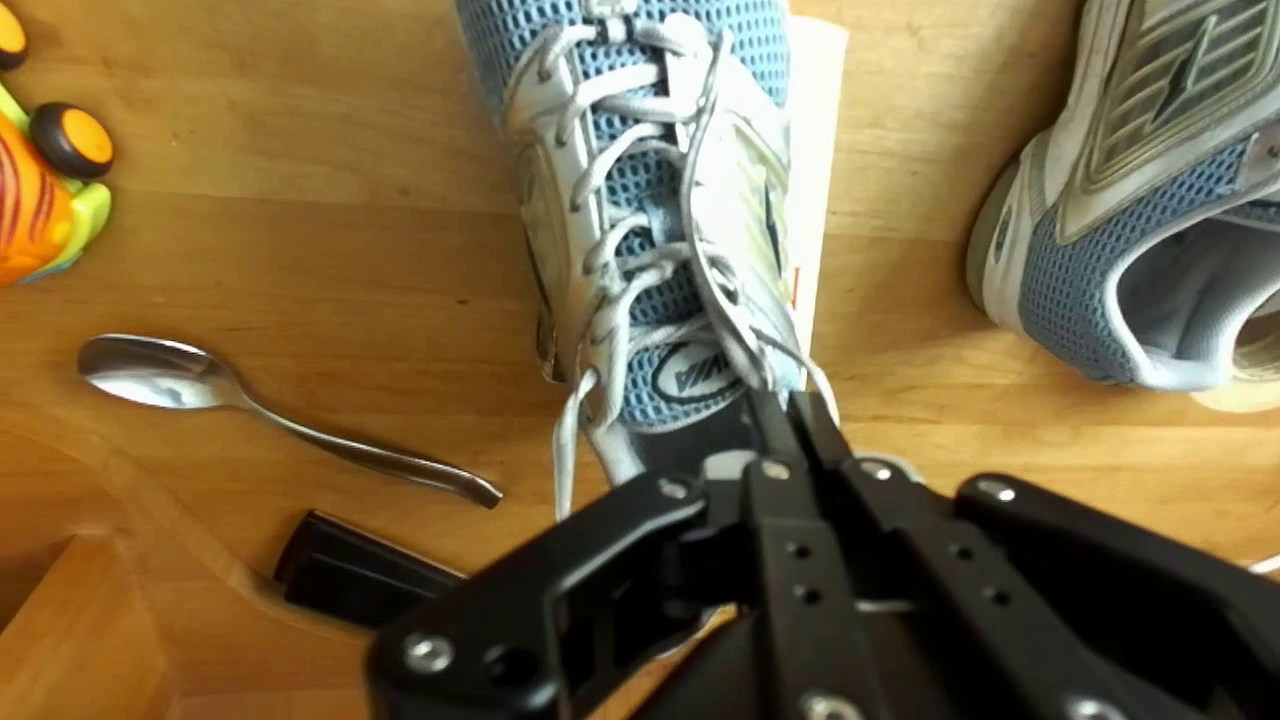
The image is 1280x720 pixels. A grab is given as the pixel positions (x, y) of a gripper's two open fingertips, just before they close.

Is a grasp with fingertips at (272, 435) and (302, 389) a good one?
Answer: Yes

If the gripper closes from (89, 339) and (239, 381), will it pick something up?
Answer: No

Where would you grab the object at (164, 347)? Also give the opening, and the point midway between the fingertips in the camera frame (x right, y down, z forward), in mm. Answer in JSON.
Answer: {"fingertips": [[180, 416], [217, 324]], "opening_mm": 60, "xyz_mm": [-214, 4, 352]}

